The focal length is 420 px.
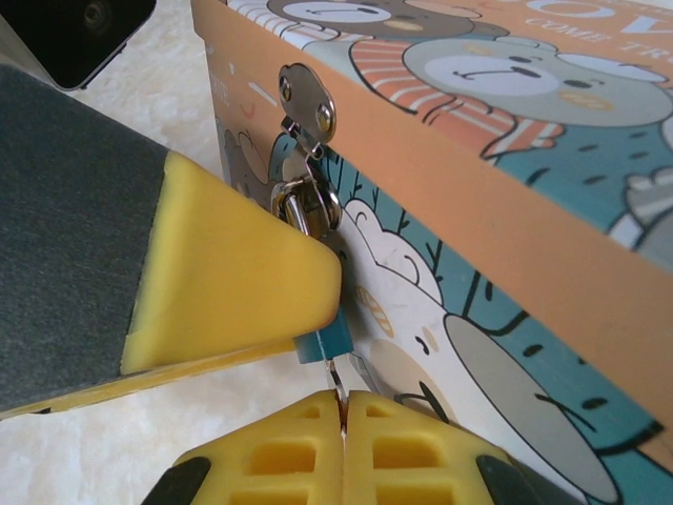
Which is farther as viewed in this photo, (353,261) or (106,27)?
(106,27)

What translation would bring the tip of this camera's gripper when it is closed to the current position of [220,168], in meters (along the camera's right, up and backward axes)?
(-0.081, 0.096, -0.191)

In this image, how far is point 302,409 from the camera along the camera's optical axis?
0.265 ft

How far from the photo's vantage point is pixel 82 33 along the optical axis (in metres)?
0.111

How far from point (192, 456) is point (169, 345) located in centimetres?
1.9

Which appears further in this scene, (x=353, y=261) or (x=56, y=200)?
(x=353, y=261)

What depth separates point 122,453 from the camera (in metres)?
0.196

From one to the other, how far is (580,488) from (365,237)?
51mm

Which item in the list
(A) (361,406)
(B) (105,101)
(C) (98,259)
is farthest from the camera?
(B) (105,101)

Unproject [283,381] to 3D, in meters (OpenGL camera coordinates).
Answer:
(-0.024, -0.055, -0.183)

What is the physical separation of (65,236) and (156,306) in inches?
0.68

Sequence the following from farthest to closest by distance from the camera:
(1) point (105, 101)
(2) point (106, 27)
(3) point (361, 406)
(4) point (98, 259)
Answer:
(1) point (105, 101) > (2) point (106, 27) > (3) point (361, 406) > (4) point (98, 259)

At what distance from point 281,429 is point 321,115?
0.055m

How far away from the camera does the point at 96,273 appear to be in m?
0.061

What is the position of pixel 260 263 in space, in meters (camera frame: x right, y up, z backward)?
(-0.013, -0.001, -0.072)

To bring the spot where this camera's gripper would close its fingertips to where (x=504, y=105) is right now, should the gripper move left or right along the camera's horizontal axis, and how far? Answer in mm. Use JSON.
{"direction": "right", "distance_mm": 20}

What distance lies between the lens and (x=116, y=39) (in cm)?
12.1

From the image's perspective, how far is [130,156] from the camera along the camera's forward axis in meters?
0.066

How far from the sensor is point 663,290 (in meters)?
0.036

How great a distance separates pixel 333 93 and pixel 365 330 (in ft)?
0.171

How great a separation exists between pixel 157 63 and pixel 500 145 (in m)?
0.467

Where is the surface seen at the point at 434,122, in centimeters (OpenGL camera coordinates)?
(1.2, 1.6, -4.9)

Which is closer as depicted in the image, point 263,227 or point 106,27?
point 263,227

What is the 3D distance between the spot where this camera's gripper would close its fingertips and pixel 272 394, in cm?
9.7

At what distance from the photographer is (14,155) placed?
6.1 centimetres

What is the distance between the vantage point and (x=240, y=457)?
0.065 meters

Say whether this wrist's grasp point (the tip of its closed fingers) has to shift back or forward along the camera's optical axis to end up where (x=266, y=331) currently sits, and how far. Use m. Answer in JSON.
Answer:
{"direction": "back", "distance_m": 0.021}
